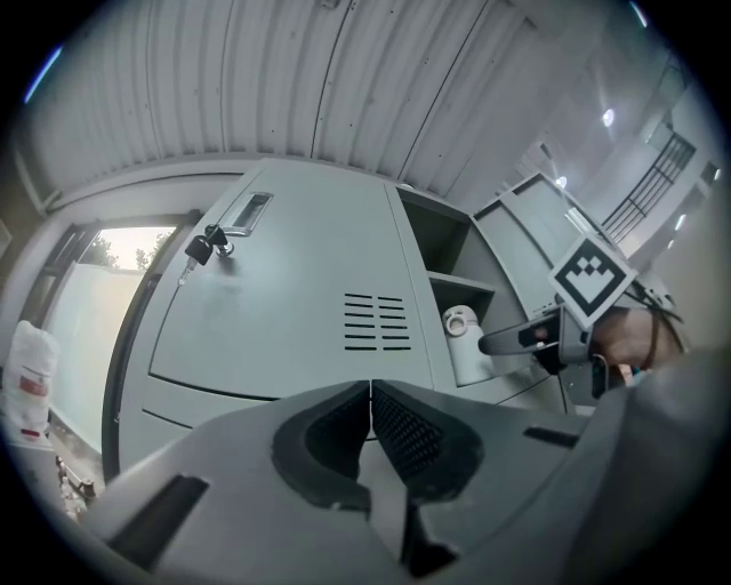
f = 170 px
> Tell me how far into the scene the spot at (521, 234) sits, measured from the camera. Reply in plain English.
I'd say 32.4 centimetres.
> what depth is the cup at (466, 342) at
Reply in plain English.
Its depth is about 24.6 centimetres.
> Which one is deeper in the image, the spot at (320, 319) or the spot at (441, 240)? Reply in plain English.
The spot at (441, 240) lies farther out.
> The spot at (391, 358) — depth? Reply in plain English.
I'd say 15.3 centimetres.
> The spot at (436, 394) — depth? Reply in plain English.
It's 8.1 centimetres away.
